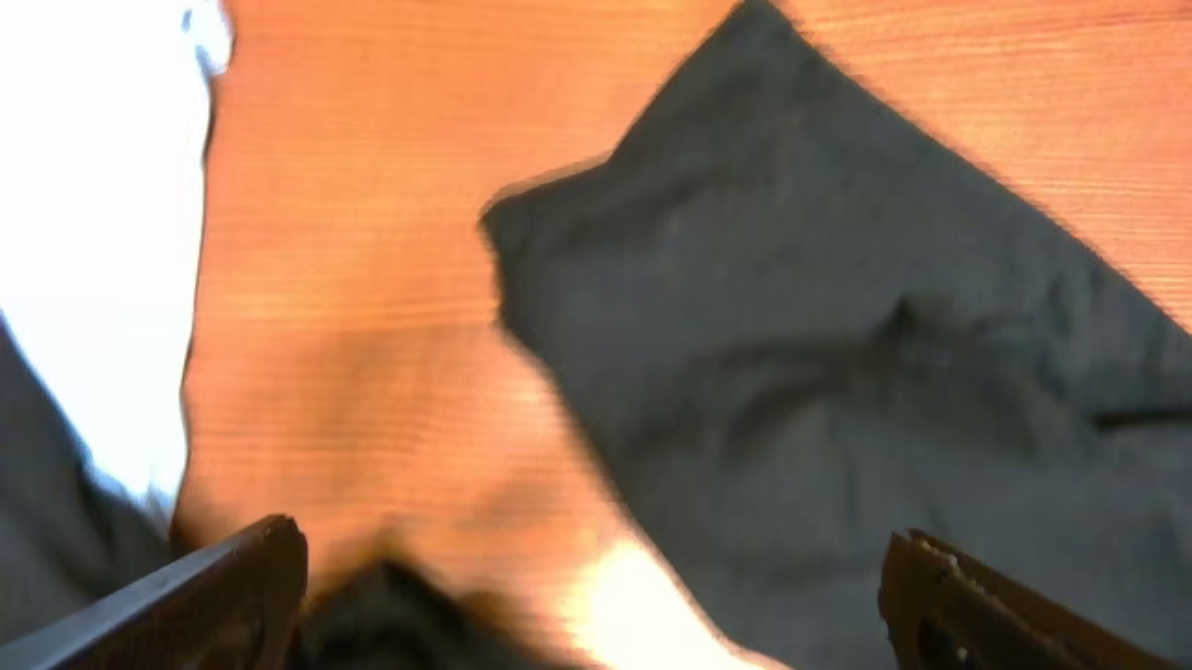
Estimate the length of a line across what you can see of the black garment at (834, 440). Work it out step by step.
True span ≈ 23.4 cm
Edge pixels: (677, 568), (1079, 242)
Apparent span = sqrt((1079 - 677)^2 + (568 - 242)^2) = 518 px
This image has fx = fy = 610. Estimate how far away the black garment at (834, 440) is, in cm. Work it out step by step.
Depth = focal length * true span / apparent span = 610 * 23.4 / 518 = 27.6 cm
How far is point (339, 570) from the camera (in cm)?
24.4
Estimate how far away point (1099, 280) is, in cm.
27.3
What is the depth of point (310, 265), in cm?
25.4
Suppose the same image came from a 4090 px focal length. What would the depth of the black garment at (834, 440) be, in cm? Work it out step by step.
Depth = focal length * true span / apparent span = 4090 * 23.4 / 518 = 184.8 cm
